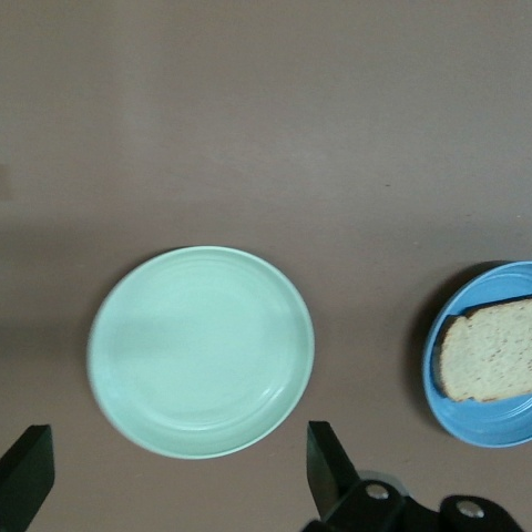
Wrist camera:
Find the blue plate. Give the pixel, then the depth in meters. (494, 421), 0.45 meters
